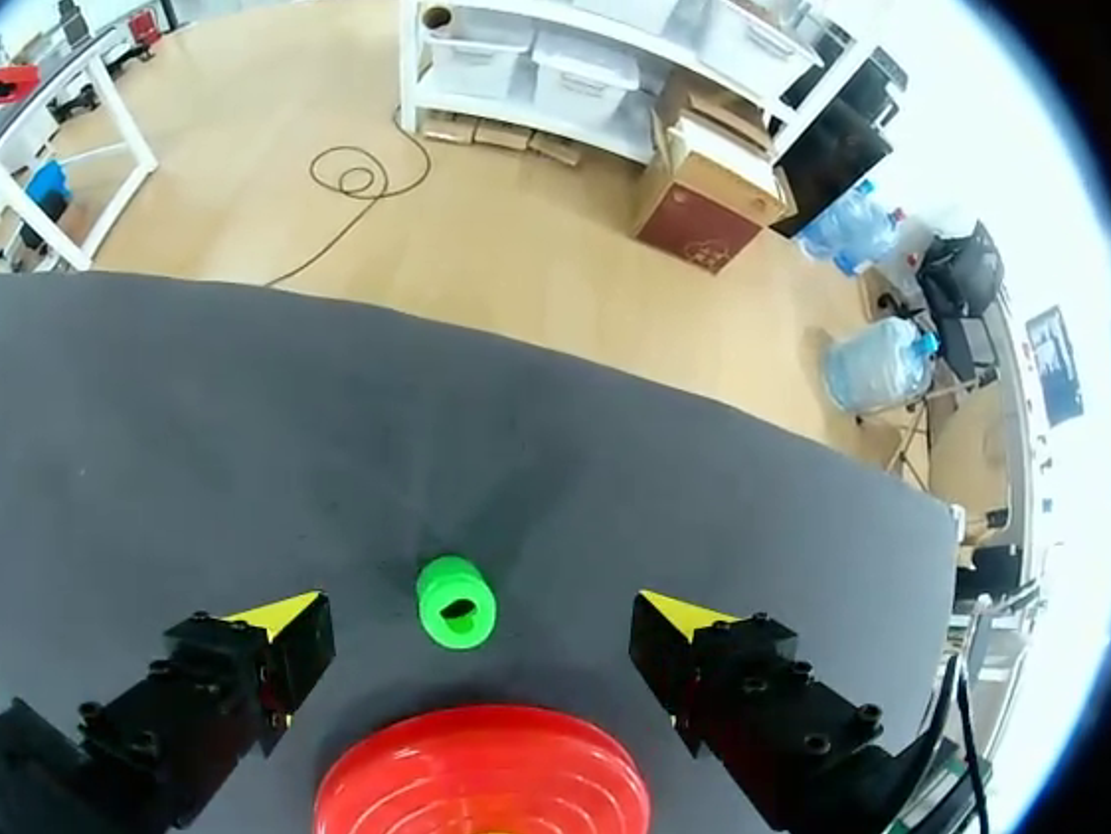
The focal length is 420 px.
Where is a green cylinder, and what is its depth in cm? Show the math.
Pixel: (455, 595)
Endpoints: (418, 602), (495, 602)
Size in the image = 495 − 418 = 77 px
Real size ≈ 2.4 cm
Depth = focal length × real size / size in the image = 420 × 2.4 / 77 = 13.1 cm
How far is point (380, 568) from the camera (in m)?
0.172
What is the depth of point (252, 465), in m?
0.170
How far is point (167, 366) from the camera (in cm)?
17.0
